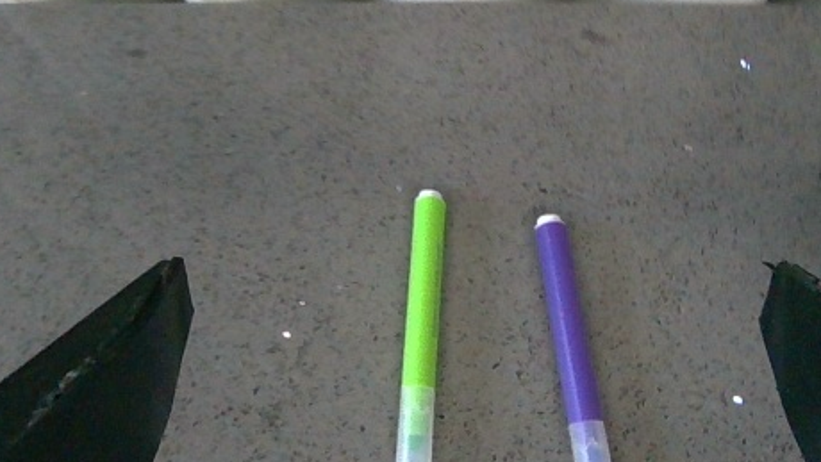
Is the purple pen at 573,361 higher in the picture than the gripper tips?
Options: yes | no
no
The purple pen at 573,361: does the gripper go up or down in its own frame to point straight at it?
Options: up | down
down
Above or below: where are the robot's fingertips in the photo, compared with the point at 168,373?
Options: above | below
above
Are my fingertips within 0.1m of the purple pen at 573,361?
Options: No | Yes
No
